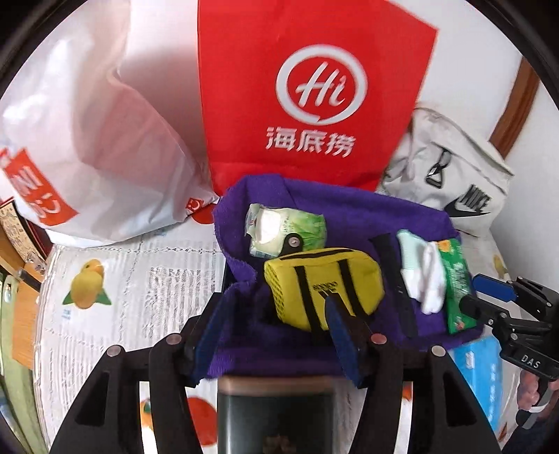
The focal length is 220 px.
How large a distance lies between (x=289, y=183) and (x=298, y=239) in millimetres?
75

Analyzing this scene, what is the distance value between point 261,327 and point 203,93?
227 mm

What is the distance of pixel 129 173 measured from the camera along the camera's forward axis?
0.147 meters

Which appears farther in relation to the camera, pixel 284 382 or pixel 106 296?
pixel 106 296

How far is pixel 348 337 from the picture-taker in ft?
0.258

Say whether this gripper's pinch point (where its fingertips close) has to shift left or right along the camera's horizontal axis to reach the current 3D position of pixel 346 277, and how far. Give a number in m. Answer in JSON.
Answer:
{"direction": "right", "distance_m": 0.068}

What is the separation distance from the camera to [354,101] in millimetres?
165

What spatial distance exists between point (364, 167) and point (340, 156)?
0.123ft

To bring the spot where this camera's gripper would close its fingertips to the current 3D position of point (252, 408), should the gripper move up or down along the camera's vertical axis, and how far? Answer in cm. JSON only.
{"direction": "down", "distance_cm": 6.7}

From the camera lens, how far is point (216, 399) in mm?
148

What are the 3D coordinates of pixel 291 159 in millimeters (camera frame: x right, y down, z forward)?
(18, -95, 231)

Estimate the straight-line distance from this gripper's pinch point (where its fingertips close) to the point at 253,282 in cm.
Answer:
5.3

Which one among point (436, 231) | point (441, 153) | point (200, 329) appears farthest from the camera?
point (436, 231)

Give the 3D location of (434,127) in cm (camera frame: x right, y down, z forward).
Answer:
(23.4, -17.0, 21.7)

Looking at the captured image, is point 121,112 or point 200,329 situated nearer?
point 200,329

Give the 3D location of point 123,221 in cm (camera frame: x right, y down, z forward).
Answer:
(-15.5, -2.1, 17.8)

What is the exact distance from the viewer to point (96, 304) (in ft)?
0.561

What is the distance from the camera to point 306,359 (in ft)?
0.498

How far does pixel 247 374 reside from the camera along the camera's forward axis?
0.386ft

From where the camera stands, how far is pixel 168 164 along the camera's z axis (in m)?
0.192

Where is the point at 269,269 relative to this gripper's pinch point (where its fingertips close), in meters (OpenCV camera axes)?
(-0.005, -0.012, 0.053)

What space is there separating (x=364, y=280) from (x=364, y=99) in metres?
0.179

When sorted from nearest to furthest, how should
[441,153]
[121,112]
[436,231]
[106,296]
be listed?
1. [121,112]
2. [106,296]
3. [441,153]
4. [436,231]

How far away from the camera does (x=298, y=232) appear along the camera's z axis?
22.0 centimetres

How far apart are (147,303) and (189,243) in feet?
0.271

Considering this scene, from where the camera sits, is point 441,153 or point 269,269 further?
point 441,153

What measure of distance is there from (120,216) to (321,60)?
237mm
